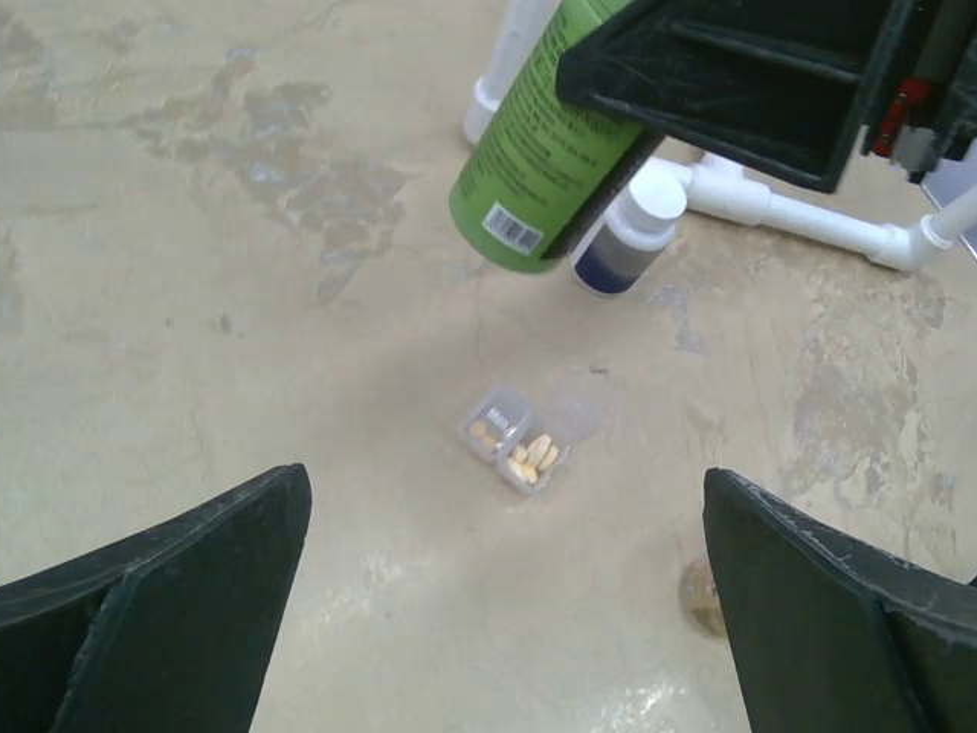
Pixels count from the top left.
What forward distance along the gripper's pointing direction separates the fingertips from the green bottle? roughly 10.0 centimeters
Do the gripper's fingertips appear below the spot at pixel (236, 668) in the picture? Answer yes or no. no
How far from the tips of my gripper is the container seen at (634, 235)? roughly 28.7 centimeters
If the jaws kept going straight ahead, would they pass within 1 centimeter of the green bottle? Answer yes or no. no
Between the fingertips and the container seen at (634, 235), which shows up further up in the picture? the container seen at (634, 235)
